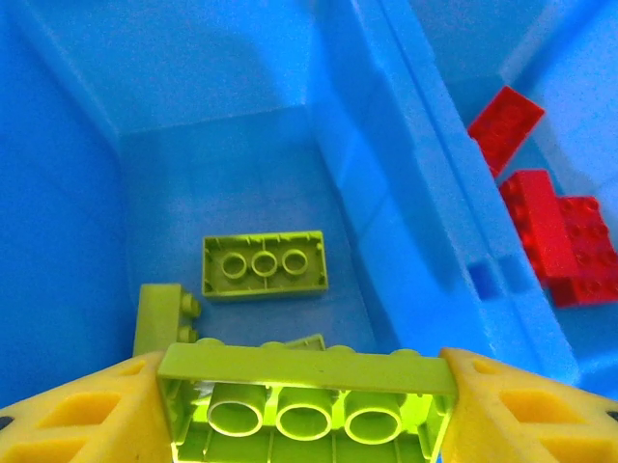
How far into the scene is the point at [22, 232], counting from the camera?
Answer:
0.135 m.
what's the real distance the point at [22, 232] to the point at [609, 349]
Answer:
0.292 m.
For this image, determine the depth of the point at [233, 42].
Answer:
0.204 m.
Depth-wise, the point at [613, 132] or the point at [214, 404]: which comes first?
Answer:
The point at [214, 404].
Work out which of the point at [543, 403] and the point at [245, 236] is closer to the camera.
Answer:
The point at [543, 403].
